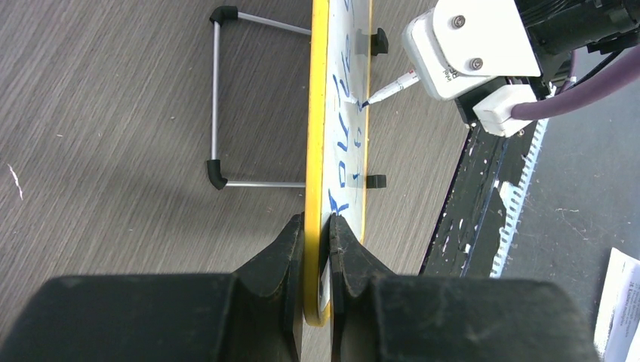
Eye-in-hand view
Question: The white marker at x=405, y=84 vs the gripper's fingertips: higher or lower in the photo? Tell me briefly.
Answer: In the photo, the white marker at x=405, y=84 appears higher than the gripper's fingertips.

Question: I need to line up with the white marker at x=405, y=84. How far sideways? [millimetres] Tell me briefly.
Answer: Looks like 70 mm to the right.

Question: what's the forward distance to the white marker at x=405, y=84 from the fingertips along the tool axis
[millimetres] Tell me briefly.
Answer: Approximately 142 mm.

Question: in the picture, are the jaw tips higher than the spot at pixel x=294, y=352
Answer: Yes.

